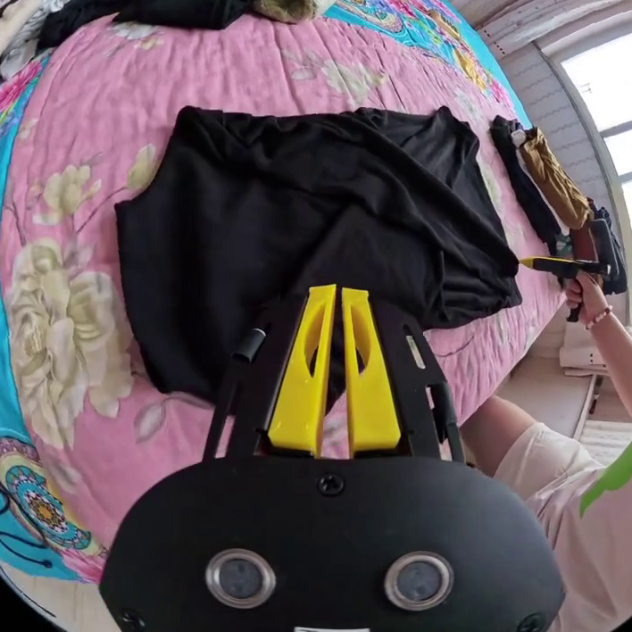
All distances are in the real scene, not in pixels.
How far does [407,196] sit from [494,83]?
1.392 m

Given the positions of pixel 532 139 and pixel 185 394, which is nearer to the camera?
pixel 185 394

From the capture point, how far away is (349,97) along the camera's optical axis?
1.109 ft

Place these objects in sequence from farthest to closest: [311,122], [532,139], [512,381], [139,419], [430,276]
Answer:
[512,381], [532,139], [430,276], [311,122], [139,419]

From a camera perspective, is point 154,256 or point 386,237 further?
point 386,237

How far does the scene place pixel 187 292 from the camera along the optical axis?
242mm

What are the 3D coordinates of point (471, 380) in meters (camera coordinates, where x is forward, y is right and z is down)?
(0.461, 0.326, 0.146)

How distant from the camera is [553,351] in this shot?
1.694 metres

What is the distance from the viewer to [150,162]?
225 mm

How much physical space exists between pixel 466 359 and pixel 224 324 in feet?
1.468

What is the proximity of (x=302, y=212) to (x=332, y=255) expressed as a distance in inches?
2.66

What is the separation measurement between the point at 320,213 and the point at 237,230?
0.111 meters

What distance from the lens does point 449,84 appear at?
49.7cm

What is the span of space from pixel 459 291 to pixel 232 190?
0.403m

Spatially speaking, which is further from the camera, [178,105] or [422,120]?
[422,120]

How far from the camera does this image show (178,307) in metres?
0.238

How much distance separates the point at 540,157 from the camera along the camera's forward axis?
52.1 cm

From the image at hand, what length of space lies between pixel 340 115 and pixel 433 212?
236mm

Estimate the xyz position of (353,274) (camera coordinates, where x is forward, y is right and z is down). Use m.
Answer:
(0.308, 0.047, -0.052)

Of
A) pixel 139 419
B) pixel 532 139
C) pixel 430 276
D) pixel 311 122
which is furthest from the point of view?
pixel 532 139

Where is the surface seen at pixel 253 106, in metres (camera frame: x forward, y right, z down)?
(0.272, -0.097, -0.291)

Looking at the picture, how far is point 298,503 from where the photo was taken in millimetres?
48

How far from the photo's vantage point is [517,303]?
0.531 metres
